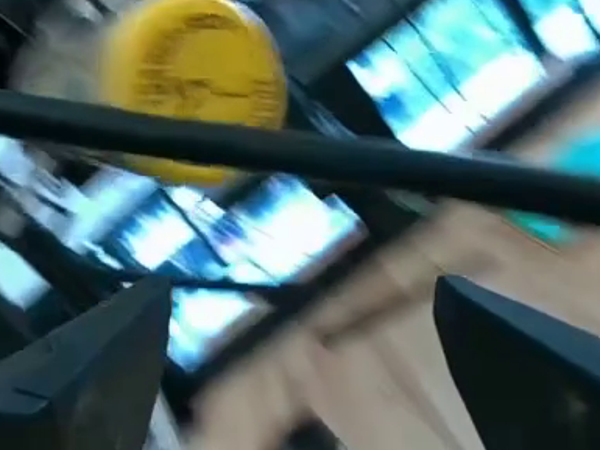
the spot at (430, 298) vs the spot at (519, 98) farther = spot at (519, 98)
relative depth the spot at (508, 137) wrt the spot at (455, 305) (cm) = 58.0
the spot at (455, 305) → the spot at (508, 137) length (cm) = 64.2
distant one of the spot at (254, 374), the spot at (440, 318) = spot at (254, 374)
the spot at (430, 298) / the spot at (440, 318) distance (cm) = 43.2
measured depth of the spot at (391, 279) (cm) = 59.9
